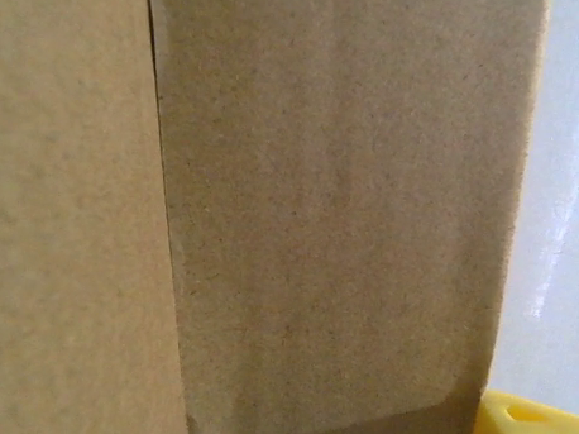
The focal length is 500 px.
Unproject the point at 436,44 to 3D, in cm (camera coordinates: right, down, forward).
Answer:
(1.9, -2.3, 6.5)

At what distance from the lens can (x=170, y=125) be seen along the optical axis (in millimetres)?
63

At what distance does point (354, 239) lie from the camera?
70 mm

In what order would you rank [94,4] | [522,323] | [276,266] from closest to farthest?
[94,4]
[276,266]
[522,323]

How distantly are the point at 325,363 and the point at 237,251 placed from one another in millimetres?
22

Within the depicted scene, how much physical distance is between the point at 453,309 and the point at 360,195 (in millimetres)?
24

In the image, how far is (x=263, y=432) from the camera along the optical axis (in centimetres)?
7.7

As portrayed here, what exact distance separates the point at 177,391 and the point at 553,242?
0.207 meters

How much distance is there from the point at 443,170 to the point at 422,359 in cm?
3.0

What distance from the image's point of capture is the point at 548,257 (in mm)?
226

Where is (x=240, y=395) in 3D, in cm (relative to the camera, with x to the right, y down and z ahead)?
(-0.7, 2.7, 7.5)

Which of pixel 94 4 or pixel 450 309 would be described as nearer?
pixel 94 4

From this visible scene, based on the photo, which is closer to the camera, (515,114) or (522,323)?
(515,114)

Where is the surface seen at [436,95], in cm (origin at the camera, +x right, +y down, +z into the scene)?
(2.0, -1.6, 6.6)

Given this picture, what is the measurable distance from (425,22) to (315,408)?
2.29 inches

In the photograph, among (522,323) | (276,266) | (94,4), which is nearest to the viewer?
(94,4)

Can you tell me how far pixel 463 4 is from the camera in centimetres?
6.4

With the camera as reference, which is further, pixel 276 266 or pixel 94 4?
pixel 276 266

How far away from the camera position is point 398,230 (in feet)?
0.230

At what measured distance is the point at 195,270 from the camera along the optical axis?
6.9cm

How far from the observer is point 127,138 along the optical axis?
0.056 m

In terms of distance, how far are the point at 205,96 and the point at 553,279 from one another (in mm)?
220

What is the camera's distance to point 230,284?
0.229ft
